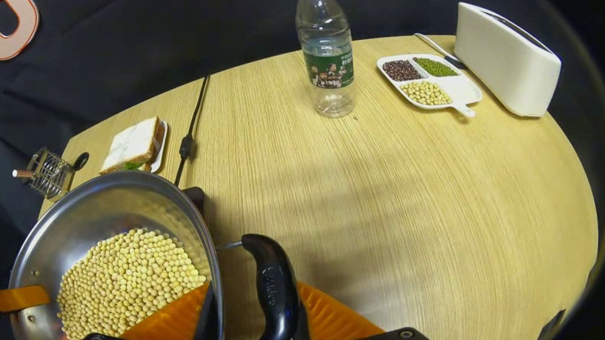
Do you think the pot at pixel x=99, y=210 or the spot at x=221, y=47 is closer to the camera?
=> the pot at pixel x=99, y=210
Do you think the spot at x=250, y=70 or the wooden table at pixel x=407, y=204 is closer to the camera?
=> the wooden table at pixel x=407, y=204
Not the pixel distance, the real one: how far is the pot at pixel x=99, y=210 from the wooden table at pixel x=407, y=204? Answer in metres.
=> 0.325 metres
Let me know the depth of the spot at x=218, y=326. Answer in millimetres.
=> 92 millimetres
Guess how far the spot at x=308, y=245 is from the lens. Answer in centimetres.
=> 23.8 centimetres
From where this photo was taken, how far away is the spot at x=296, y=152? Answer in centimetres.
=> 31.3 centimetres
